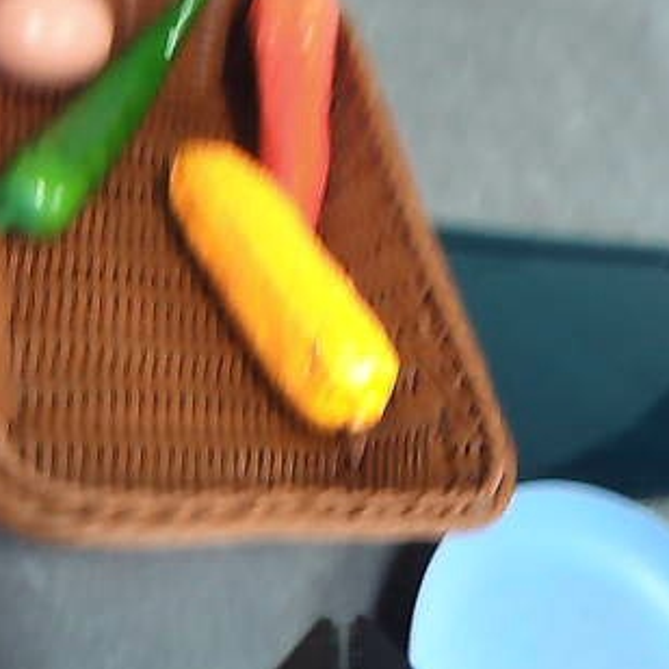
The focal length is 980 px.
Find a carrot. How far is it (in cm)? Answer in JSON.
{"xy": [293, 61], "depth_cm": 43.1}
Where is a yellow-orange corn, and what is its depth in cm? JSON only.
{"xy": [280, 286], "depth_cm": 37.1}
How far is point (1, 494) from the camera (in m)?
0.261
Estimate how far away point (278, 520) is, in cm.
29.9
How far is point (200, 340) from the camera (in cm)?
39.2
